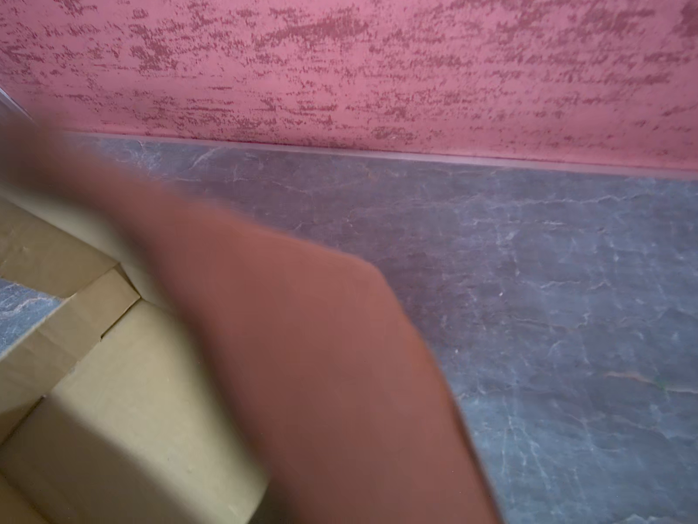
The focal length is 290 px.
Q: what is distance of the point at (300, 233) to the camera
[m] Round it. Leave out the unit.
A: 0.32
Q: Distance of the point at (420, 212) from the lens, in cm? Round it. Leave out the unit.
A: 32
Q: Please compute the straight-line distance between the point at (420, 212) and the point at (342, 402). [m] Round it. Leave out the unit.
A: 0.20
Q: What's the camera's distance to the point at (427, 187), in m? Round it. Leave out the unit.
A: 0.33
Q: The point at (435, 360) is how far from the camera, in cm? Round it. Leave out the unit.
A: 24
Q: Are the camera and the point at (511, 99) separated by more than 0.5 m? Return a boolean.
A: false
